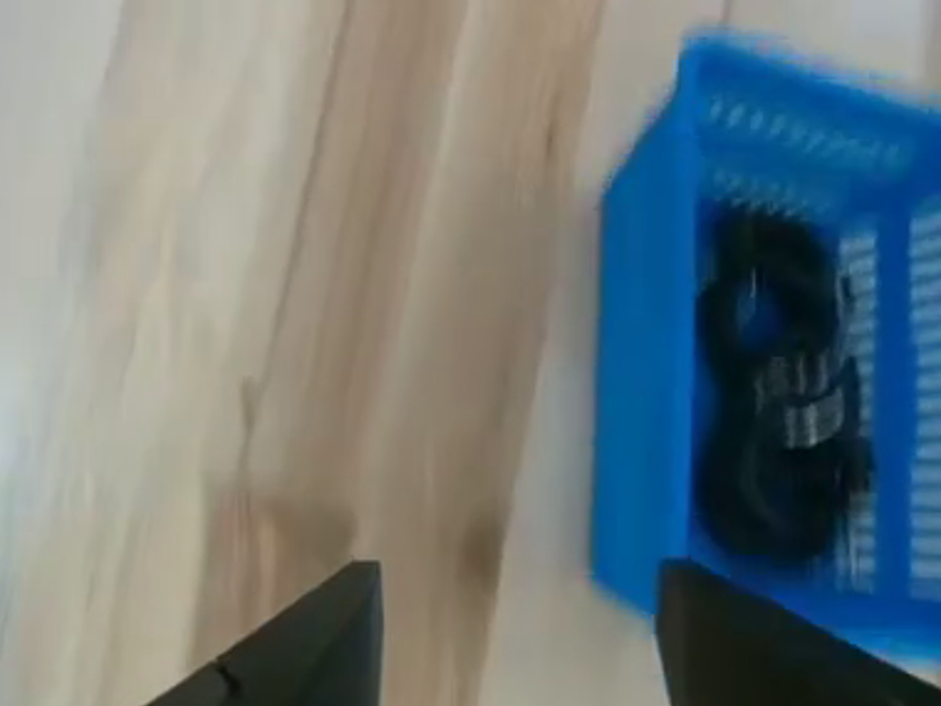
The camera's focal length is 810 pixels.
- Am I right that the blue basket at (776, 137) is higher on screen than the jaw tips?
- Yep.
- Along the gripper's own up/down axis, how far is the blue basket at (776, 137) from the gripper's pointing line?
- 6.3 centimeters up.
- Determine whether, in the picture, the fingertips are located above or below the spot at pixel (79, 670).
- Above.
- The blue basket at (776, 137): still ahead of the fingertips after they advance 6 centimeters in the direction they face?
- Yep.
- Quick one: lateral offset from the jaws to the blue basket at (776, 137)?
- 8.2 centimeters right.
